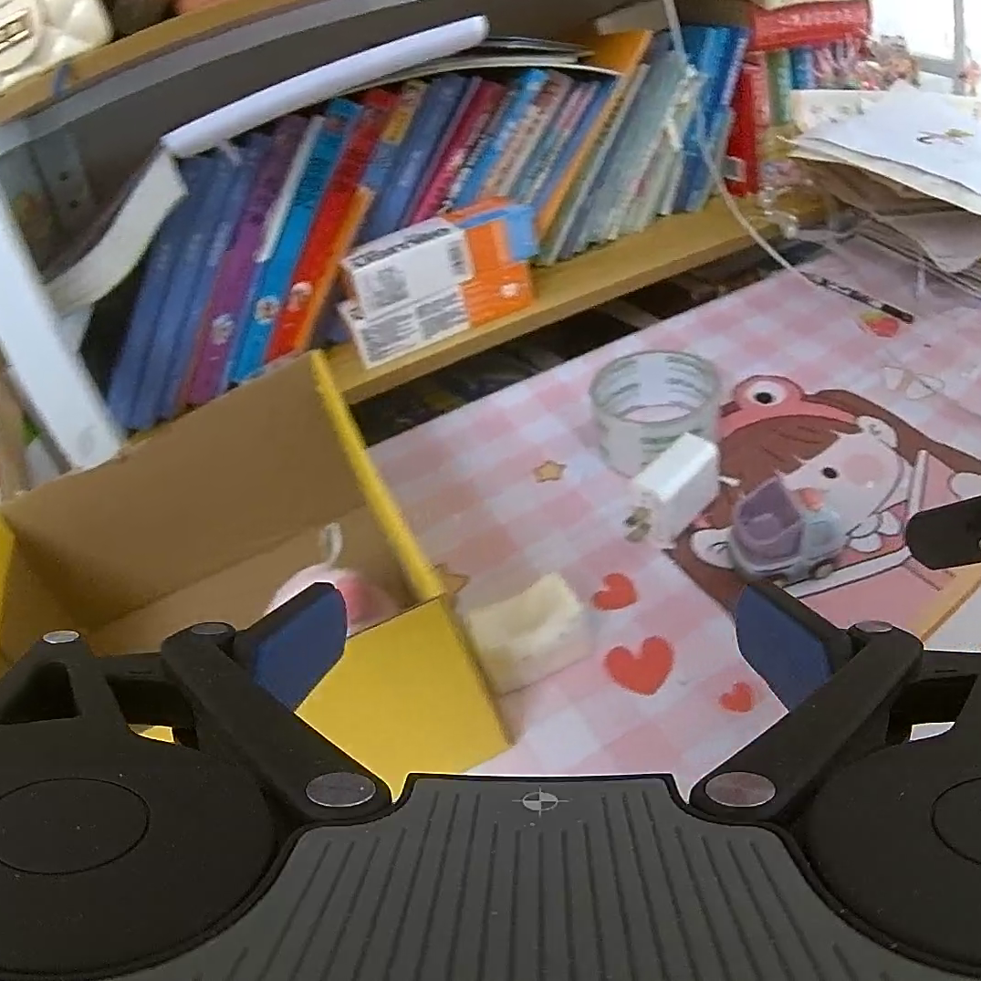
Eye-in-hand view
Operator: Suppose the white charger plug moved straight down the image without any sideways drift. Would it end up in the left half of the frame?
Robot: No
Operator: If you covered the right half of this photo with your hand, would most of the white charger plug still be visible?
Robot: No
